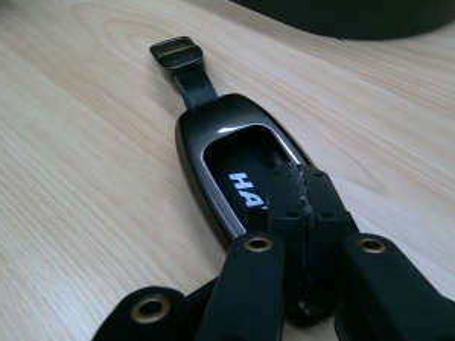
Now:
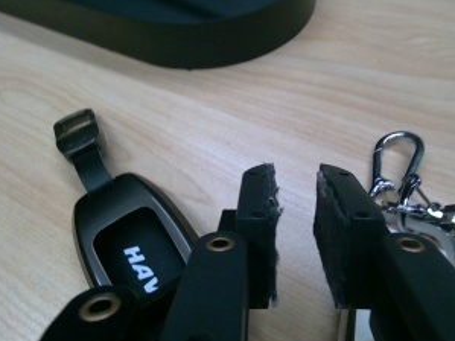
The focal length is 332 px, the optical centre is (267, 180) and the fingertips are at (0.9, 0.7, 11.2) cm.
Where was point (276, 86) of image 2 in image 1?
[447, 69]
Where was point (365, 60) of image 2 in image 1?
out of view
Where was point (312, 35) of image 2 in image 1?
out of view
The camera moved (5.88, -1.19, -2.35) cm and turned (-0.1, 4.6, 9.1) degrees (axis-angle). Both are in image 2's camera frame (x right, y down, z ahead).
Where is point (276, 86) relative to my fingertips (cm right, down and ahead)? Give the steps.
Match in image 1: (447, 69)
Lens distortion: small
Without the rotation = (447, 69) rotated by (0.1, -4.6, -9.1) degrees = (395, 48)
Disparity in x = 395 - 276 = 119 px
Pixels from centre = 395 - 267 = 128 px
Depth = (focal length × move right - pixels from centre × move ahead) / disparity = (332 × 5.88 - 128 × (-2.35)) / 119 = (1952.16 - (-300.8)) / 119 = 2252.96 / 119 = 18.9 cm
Right of the camera = (x - centre x) × depth / focal length = (276 - 267) × 18.9 / 332 = 0.5 cm
Down from the camera = (y - centre y) × depth / focal length = (86 - 180) × 18.9 / 332 = -5.4 cm
From the fingertips = (right, down, depth) - fingertips = (0.5, -5.4, 18.9) - (0.9, 0.7, 11.2) = (-0.4, -6.1, 7.7) cm
Between the fingers? no
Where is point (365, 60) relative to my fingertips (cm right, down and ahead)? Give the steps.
Match in image 1: out of view, so can't triangulate
Estimated depth ≈ 19.5 cm
Right of the camera = (x - centre x) × depth / focal length = (365 - 267) × 19.5 / 332 = 5.8 cm
Down from the camera = (y - centre y) × depth / focal length = (60 - 180) × 19.5 / 332 = -7.0 cm
From the fingertips = (right, down, depth) - fingertips = (5.8, -7.0, 19.5) - (0.9, 0.7, 11.2) = (4.9, -7.7, 8.3) cm
Between the fingers? no
